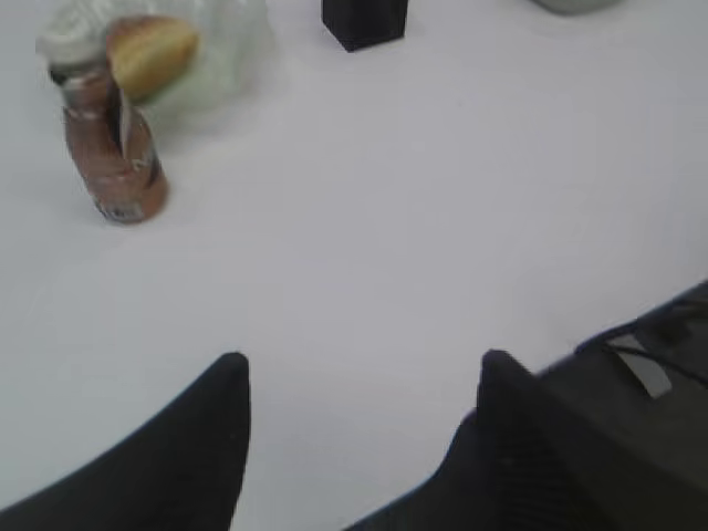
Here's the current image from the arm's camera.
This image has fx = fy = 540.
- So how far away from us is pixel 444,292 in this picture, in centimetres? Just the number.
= 40.8
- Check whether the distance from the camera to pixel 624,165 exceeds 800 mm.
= No.
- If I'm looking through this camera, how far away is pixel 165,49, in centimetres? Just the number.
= 51.3
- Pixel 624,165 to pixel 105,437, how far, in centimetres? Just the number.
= 47.7
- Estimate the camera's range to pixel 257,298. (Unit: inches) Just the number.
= 15.6
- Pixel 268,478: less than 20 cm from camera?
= No.
